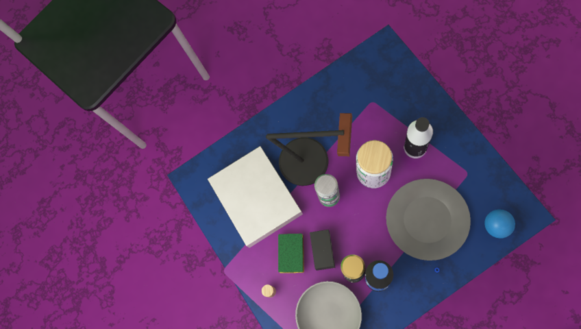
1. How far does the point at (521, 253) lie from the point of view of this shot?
~6.4 feet
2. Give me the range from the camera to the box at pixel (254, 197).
~4.6 feet
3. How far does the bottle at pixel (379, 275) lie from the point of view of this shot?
~3.6 feet
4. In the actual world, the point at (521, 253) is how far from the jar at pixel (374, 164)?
~3.2 feet
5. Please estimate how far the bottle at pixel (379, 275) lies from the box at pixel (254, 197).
~1.3 feet
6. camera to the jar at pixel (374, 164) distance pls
~4.1 feet
